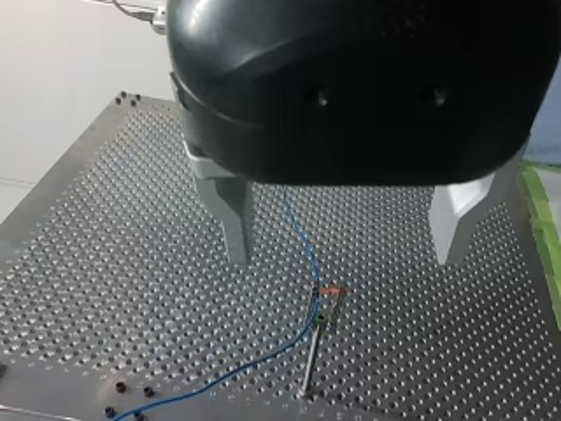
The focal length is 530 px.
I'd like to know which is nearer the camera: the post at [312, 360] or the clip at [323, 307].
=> Looks like the post.
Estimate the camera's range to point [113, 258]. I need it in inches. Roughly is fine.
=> Looks like 29 inches.
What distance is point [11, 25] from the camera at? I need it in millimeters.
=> 1581 millimeters.
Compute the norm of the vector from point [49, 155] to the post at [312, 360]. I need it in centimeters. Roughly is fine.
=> I'd say 155 centimeters.
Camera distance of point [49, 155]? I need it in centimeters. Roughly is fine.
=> The depth is 185 centimeters.
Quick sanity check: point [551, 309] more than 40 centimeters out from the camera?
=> yep
